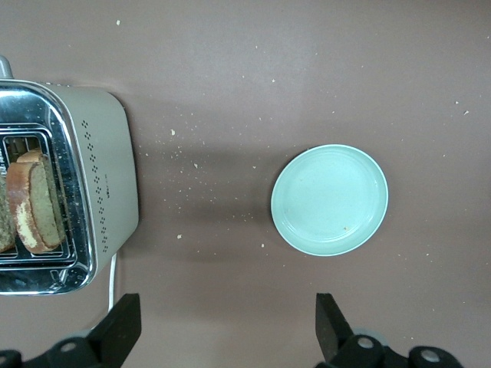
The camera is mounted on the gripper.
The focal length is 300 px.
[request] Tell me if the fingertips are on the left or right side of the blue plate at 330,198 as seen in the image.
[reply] Left.
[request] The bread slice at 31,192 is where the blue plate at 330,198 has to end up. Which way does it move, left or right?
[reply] Left.
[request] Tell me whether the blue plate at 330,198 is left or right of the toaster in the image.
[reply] Right.
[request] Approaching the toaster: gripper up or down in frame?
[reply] Up.
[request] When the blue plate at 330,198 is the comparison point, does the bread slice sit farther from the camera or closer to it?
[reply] Closer.
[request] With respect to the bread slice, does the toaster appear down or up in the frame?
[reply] Up.
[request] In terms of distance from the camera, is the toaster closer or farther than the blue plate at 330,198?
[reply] Closer.
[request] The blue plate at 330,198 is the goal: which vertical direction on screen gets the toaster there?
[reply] Down.
